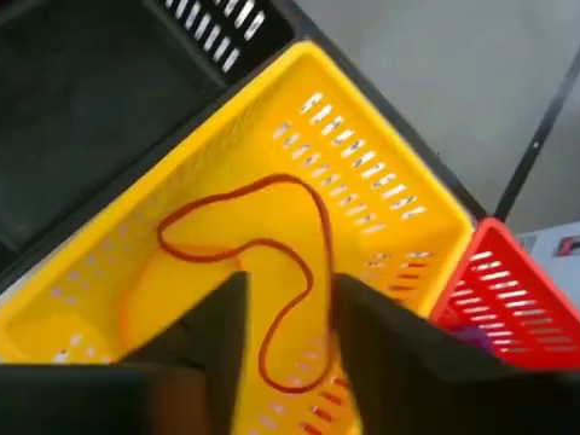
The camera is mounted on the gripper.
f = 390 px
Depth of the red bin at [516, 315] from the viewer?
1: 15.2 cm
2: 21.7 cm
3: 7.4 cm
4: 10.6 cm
2
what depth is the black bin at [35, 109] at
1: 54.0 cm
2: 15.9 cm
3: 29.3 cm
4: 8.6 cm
2
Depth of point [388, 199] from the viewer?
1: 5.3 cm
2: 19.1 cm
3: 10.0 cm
2
